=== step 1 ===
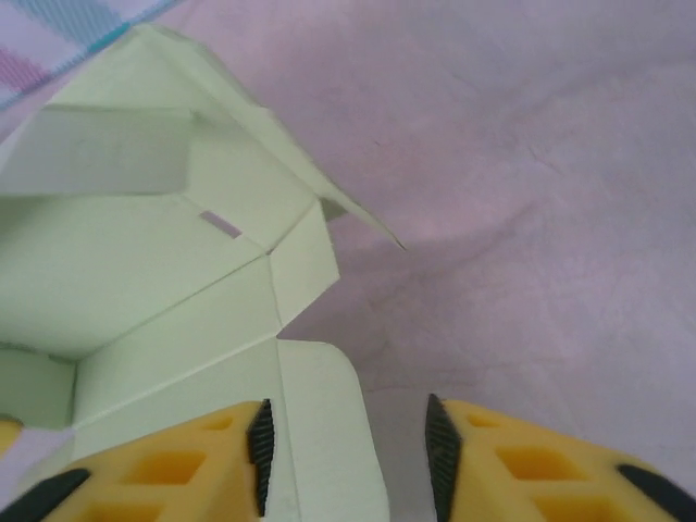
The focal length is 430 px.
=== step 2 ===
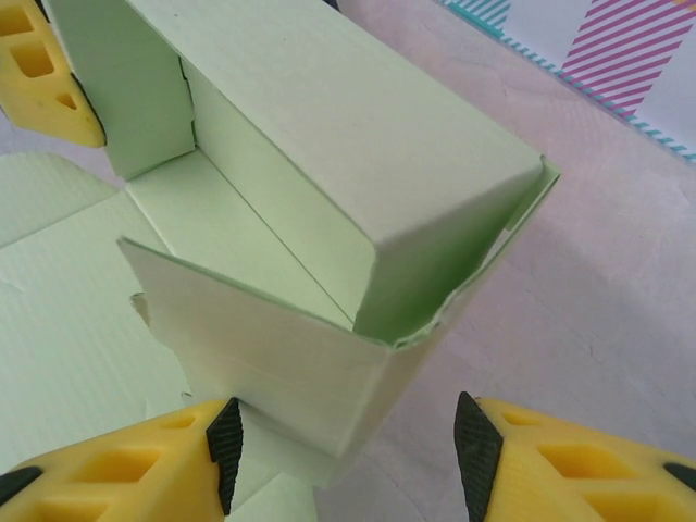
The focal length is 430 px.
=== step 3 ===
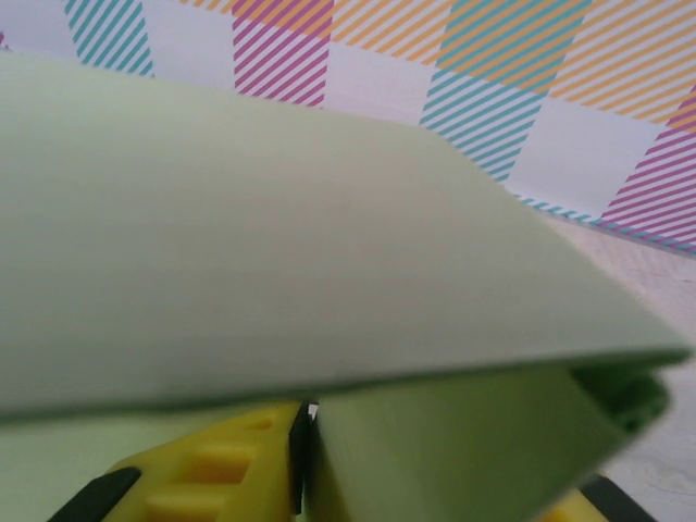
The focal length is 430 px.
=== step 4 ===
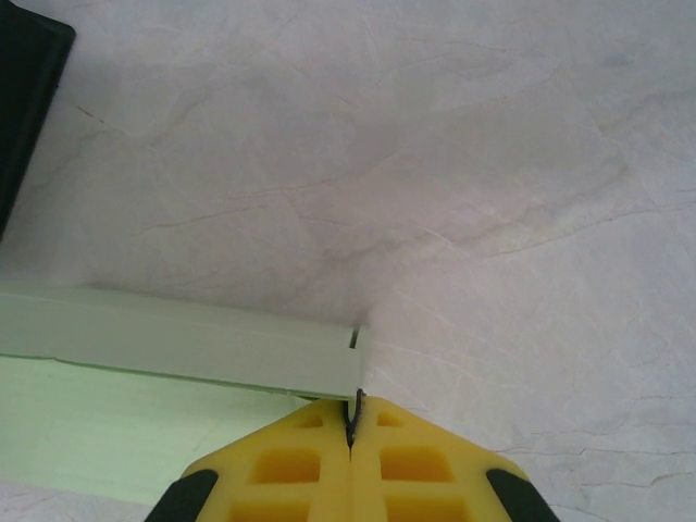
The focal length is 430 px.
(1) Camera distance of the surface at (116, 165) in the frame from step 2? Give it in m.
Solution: 0.181m
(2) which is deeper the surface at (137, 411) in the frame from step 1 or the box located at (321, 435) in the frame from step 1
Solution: the surface at (137, 411) in the frame from step 1
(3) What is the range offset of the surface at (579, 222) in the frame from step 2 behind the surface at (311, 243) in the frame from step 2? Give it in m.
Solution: 0.143m
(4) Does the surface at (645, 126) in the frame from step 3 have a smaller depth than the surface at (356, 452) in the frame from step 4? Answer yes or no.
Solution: no
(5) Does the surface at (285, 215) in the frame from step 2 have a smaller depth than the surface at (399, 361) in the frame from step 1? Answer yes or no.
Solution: yes
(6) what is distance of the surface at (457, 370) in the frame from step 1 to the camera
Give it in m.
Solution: 0.200m
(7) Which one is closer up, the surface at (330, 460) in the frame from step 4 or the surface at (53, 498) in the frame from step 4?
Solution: the surface at (330, 460) in the frame from step 4
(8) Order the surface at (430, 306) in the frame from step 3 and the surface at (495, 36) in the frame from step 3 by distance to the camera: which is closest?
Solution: the surface at (430, 306) in the frame from step 3
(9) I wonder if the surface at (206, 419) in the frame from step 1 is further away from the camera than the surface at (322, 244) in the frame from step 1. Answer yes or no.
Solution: no
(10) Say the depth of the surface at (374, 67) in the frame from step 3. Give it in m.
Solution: 0.346m
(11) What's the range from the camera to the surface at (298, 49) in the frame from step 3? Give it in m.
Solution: 0.356m
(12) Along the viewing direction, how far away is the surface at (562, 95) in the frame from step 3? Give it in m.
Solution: 0.319m
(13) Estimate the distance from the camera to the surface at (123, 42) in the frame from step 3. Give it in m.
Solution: 0.401m
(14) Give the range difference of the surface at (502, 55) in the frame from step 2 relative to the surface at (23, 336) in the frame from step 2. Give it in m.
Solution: 0.281m
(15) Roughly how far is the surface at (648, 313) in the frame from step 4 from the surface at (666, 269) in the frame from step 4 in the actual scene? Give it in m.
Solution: 0.023m
